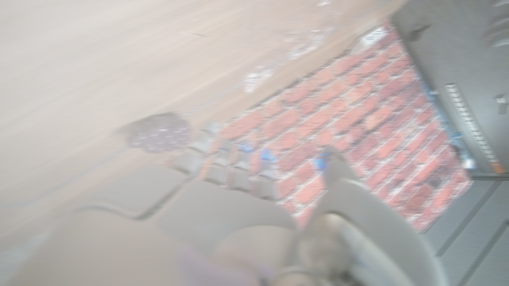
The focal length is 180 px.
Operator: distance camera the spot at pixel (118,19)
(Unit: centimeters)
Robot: Estimated at 14.9 centimeters.
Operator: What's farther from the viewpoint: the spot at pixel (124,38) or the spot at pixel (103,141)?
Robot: My answer is the spot at pixel (103,141).
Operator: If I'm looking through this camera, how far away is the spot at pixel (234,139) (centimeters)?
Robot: Its depth is about 66.5 centimeters.
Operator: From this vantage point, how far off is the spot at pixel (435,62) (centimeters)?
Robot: Roughly 162.2 centimeters.
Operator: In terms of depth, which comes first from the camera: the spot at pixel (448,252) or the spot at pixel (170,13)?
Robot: The spot at pixel (170,13) is closest.
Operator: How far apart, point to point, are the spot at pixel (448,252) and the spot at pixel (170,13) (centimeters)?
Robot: Around 211.7 centimeters.
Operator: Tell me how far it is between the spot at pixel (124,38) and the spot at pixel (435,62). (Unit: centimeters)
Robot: Roughly 236.8 centimeters in a straight line.
